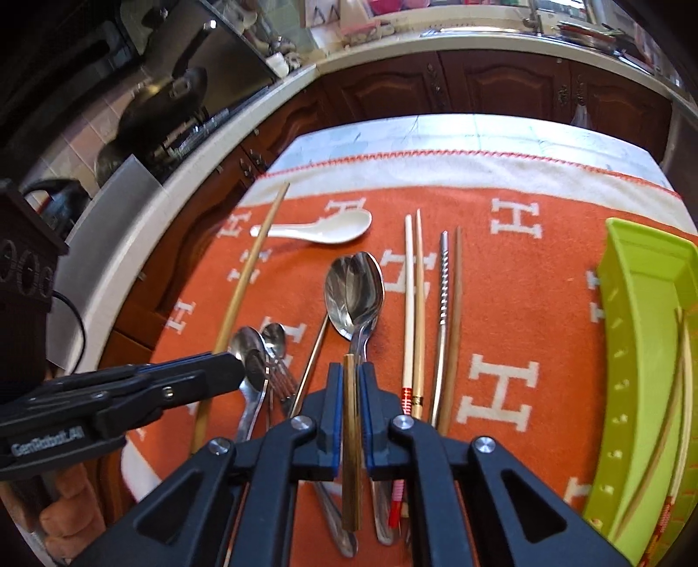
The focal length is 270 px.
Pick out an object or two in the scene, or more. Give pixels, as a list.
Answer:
- green tray [627, 349]

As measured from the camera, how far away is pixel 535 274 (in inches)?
6.43

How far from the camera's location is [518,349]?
146 millimetres

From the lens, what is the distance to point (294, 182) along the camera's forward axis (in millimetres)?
345

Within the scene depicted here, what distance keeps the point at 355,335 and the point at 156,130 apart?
0.675 m

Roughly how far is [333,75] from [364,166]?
0.560 m

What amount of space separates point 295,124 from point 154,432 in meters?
0.699

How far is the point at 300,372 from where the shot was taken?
7.64 inches

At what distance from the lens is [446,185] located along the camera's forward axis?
23.9 centimetres

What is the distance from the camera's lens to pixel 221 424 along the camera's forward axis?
19.4 cm

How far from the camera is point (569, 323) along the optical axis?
0.449ft

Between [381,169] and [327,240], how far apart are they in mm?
125

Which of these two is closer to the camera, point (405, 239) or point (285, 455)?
point (285, 455)

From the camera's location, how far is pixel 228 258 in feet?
1.015

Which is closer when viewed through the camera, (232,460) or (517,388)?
(232,460)

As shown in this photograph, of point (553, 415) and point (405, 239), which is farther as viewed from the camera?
point (405, 239)

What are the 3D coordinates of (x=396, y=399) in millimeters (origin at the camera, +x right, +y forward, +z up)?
(18, 95, -38)

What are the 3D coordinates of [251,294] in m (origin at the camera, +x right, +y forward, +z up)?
(-0.100, 0.258, 0.006)
